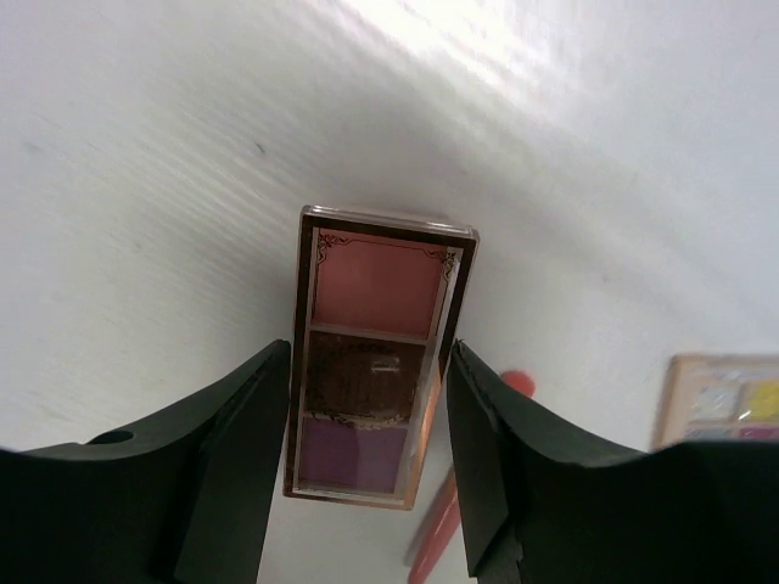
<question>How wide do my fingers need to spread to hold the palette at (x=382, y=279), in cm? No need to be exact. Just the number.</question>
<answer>5</answer>
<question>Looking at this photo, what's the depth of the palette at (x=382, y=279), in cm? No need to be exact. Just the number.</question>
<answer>13</answer>
